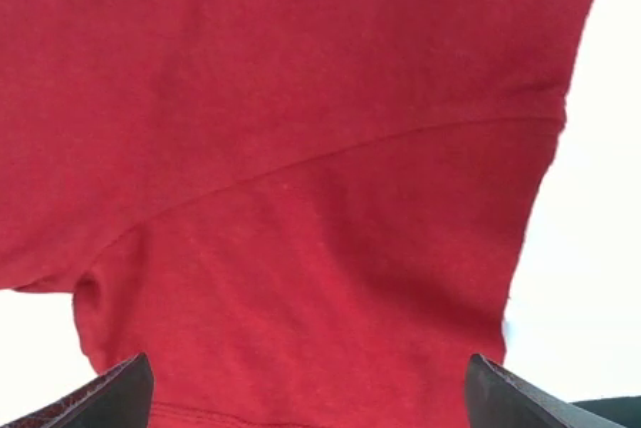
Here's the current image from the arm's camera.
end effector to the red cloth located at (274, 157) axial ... 10.3 centimeters
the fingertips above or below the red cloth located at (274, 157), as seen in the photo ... Below
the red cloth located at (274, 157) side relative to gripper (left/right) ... Left
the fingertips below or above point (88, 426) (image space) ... Above
